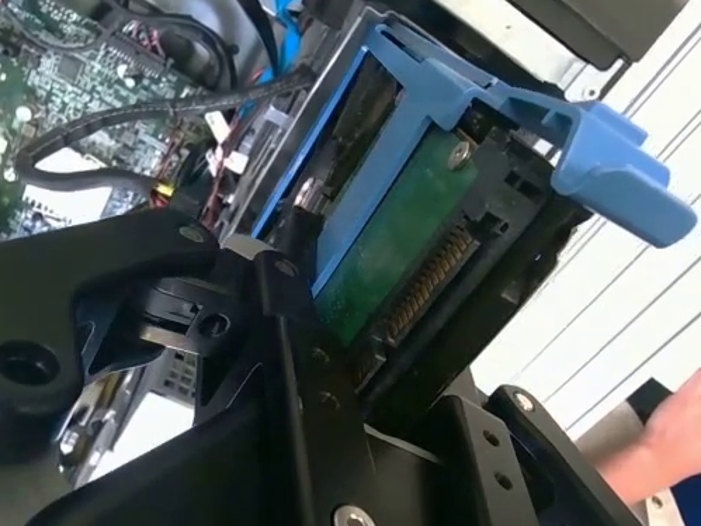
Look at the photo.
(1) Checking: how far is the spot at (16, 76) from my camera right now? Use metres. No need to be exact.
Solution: From the viewpoint of this photo, the spot at (16, 76) is 0.30m away.
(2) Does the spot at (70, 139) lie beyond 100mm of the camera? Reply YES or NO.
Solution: YES
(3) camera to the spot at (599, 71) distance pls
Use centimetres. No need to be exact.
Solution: The depth of the spot at (599, 71) is 17cm.
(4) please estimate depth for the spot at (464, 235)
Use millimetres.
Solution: The camera sees the spot at (464, 235) at a depth of 100mm.
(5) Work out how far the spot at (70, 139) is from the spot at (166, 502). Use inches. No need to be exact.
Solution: Going straight from the spot at (70, 139) to the spot at (166, 502) covers 6in.
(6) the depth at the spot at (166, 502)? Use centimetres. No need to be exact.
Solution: From the lens, the spot at (166, 502) is about 6cm away.
